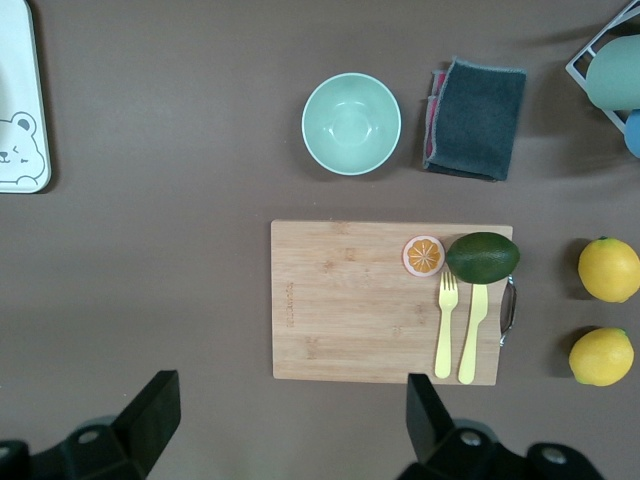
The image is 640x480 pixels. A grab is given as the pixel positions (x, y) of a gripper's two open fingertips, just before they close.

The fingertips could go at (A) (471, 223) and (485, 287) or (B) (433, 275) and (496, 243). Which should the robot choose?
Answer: A

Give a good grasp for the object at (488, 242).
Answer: [[475, 224], [485, 286]]

